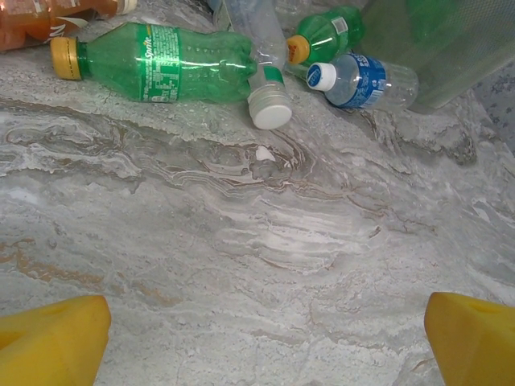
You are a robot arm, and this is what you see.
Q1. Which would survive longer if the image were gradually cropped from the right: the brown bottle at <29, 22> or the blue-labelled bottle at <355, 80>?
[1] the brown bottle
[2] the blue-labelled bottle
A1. 1

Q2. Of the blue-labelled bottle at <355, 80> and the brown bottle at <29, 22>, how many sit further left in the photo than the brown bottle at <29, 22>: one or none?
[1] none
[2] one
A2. 1

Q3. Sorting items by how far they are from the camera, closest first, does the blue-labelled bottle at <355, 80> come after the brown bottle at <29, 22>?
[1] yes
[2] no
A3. 1

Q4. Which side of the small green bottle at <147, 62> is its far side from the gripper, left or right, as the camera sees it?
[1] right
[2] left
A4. 2

